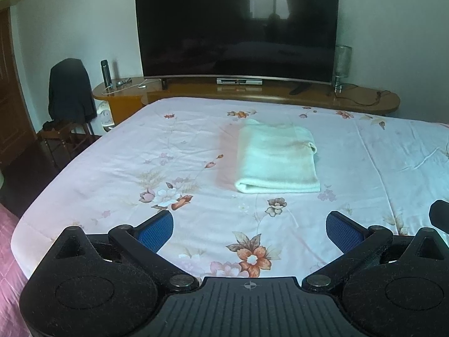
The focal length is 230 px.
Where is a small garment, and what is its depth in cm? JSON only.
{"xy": [276, 158], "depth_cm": 53.5}
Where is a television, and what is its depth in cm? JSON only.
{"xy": [238, 24], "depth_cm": 112.7}
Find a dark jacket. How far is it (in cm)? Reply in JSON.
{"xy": [70, 90], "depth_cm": 166.5}
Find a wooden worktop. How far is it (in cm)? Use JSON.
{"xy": [360, 96], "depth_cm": 123.6}
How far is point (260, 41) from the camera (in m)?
1.161
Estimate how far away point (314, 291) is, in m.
0.058
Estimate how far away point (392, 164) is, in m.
0.566
